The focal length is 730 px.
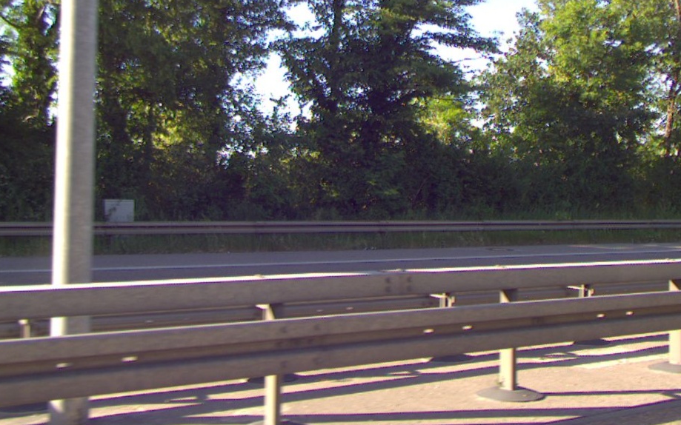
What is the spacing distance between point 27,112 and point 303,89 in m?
8.93

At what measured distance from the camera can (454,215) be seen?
23207mm

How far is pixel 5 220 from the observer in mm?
16285

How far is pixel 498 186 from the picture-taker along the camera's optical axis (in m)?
29.0

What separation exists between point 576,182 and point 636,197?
367 centimetres

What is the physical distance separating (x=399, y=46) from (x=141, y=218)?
11673 millimetres

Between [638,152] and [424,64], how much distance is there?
14.7 metres

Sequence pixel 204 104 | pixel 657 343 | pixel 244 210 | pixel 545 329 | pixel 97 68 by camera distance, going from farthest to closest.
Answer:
pixel 204 104 > pixel 244 210 > pixel 97 68 > pixel 657 343 > pixel 545 329

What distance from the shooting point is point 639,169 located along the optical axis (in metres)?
33.2

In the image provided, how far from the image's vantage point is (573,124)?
1190 inches

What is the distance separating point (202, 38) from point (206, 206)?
4.94 meters

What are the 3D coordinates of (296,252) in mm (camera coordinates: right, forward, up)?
(-1060, 17416, -927)

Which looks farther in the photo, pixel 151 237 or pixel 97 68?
pixel 97 68

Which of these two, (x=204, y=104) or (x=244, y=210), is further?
(x=204, y=104)

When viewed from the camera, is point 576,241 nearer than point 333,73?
Yes

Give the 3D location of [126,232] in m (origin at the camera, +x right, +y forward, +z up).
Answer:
(-5.28, 17.75, -0.46)

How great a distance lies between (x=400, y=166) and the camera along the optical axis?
1029 inches

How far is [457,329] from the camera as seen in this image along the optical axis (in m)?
5.02

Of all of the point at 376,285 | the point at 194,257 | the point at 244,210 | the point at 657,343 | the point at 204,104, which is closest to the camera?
the point at 376,285

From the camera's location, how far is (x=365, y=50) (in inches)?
1030

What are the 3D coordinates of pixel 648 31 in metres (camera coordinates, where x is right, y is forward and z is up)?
(14.11, 34.05, 8.04)

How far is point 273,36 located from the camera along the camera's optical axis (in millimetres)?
26716

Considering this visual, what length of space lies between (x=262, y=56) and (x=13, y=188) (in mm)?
10206
